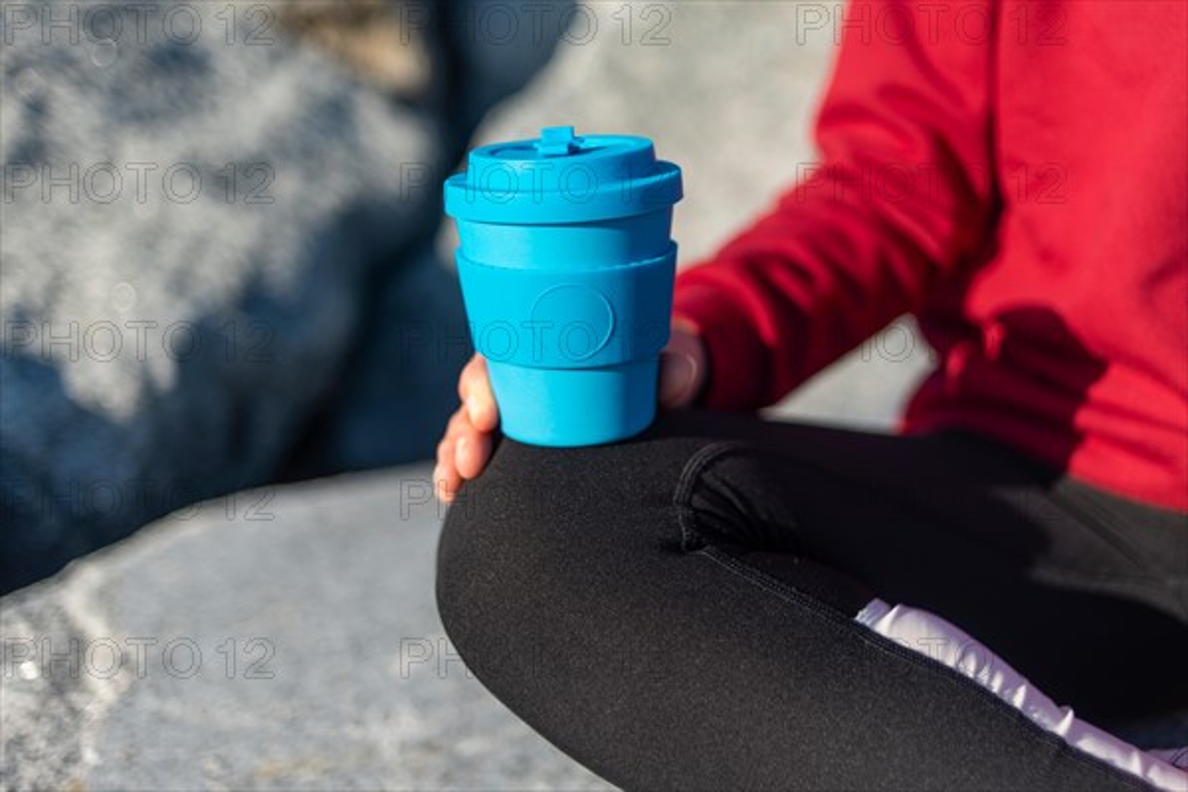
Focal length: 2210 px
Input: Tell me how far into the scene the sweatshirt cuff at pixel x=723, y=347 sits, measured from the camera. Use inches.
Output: 39.3 inches
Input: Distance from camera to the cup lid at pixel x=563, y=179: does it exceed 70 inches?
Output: No
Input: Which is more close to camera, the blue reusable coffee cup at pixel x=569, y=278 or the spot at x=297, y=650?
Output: The blue reusable coffee cup at pixel x=569, y=278
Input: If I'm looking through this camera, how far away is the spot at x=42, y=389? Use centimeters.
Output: 127.5 centimeters
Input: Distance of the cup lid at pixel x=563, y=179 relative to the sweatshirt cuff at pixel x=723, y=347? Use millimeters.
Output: 199 millimeters
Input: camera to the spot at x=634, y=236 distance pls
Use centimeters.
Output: 84.5 centimeters
